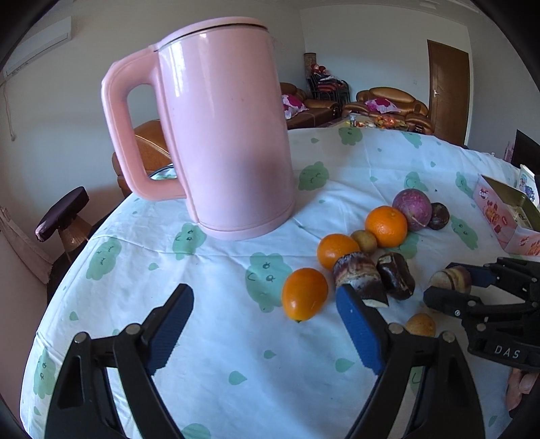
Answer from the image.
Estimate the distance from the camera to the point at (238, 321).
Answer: 15.6 cm
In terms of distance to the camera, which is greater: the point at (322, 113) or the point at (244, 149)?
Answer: The point at (322, 113)
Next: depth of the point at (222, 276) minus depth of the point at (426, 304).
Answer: 7.3 cm
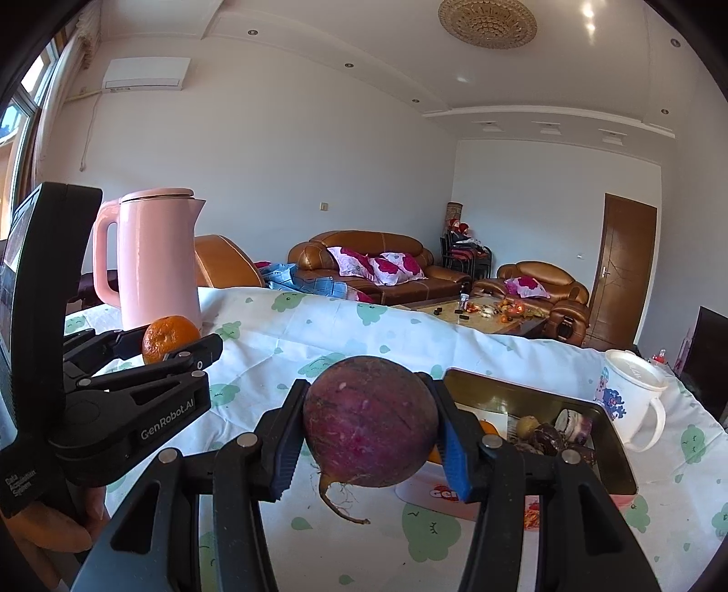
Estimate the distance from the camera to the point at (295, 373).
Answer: 33.6 cm
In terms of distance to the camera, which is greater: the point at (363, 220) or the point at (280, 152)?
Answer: The point at (363, 220)
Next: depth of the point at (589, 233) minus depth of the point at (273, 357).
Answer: 257.4 cm
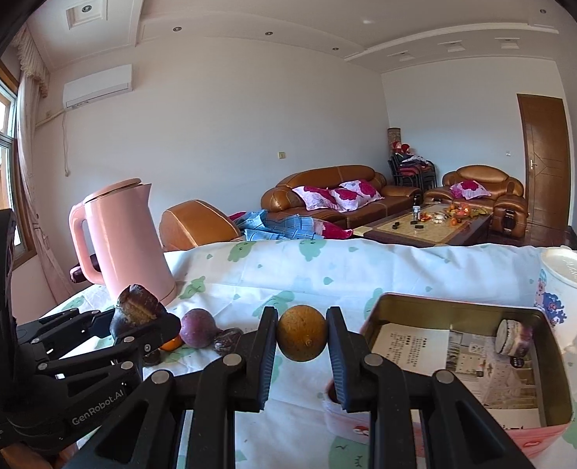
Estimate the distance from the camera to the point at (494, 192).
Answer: 234.2 cm
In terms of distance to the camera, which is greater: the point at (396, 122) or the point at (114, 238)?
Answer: The point at (396, 122)
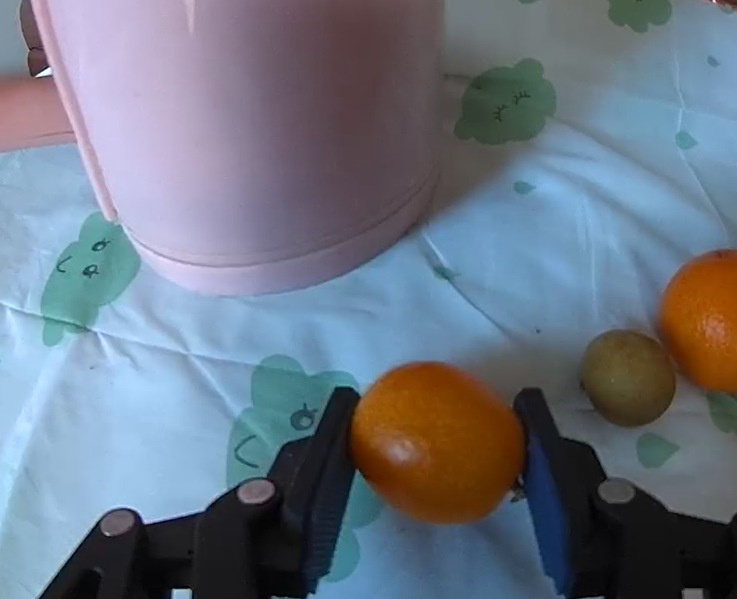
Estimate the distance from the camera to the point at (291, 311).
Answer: 15.1 cm
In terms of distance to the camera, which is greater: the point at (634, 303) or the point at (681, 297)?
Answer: The point at (634, 303)
